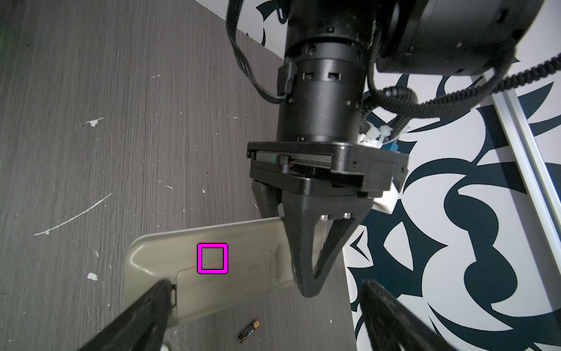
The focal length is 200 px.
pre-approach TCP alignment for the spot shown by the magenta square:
Left by 29 millimeters, up by 2 millimeters.
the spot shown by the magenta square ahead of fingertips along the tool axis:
16 millimeters.
